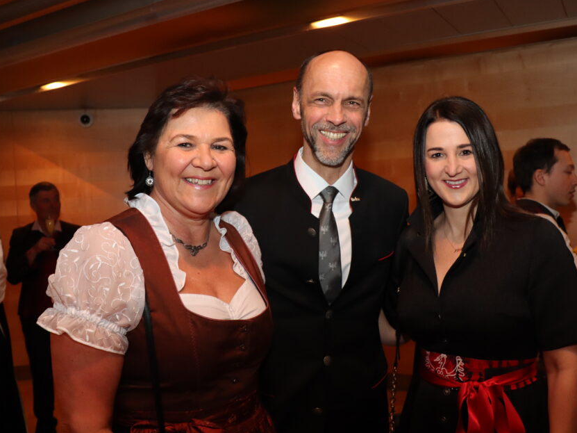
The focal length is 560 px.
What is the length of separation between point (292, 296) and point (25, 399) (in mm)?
5106

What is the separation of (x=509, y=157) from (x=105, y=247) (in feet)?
15.3

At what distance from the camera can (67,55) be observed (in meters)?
5.33

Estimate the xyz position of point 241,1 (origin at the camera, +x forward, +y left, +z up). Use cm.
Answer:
(410, 34, 156)

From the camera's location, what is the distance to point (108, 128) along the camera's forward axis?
7987mm

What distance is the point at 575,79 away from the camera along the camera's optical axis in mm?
4961

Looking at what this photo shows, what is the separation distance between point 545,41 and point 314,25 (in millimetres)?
2257

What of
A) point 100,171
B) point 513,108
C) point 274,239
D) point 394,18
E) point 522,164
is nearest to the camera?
point 274,239

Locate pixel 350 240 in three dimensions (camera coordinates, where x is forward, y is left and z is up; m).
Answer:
(2.19, -0.24, -0.10)

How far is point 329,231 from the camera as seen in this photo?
217 centimetres

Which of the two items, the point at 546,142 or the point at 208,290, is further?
the point at 546,142

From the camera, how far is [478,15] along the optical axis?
173 inches

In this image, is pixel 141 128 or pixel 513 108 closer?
pixel 141 128

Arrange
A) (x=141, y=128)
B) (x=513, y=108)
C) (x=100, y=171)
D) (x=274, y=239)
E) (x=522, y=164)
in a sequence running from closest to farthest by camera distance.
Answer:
(x=141, y=128), (x=274, y=239), (x=522, y=164), (x=513, y=108), (x=100, y=171)

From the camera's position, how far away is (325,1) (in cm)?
406

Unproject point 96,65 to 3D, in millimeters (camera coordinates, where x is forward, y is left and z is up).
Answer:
(5609, 1887, 1485)

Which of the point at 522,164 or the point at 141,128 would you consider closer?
the point at 141,128

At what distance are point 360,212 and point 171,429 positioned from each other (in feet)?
3.54

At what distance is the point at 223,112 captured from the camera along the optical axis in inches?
71.2

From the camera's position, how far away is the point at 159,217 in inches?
67.9

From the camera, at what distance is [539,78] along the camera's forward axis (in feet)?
16.8

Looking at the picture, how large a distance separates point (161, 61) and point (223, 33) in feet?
3.56

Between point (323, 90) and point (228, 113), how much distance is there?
21.3 inches
